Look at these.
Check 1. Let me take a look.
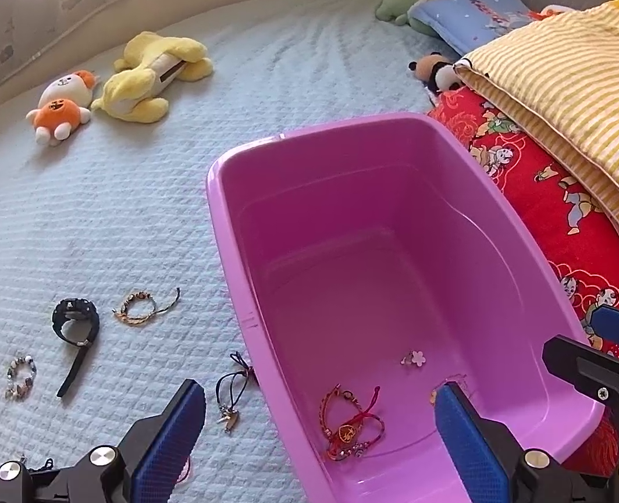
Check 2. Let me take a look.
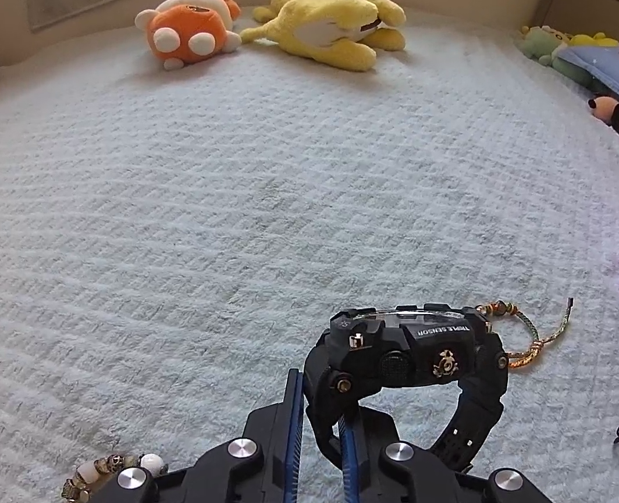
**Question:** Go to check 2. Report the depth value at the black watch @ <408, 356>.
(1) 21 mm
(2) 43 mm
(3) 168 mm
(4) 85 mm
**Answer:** (4)

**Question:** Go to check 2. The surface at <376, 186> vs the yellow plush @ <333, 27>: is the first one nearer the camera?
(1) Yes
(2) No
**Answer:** (1)

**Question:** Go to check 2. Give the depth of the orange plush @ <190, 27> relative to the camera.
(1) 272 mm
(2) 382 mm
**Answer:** (2)

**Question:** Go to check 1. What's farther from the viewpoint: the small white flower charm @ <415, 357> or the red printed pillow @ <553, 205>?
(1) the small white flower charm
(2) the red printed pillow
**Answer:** (1)

